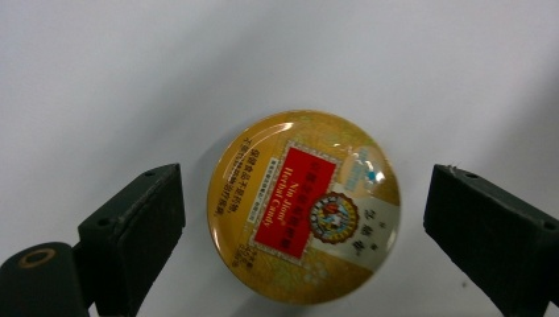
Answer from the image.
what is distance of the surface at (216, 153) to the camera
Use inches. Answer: About 5.0 inches.
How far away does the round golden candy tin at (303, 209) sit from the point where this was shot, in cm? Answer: About 10.1 centimeters.
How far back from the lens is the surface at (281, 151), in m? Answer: About 0.101 meters.
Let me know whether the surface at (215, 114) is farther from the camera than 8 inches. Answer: No.
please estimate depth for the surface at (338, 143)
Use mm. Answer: About 101 millimeters.
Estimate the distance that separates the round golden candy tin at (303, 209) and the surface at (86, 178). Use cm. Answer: About 10.2 centimeters.
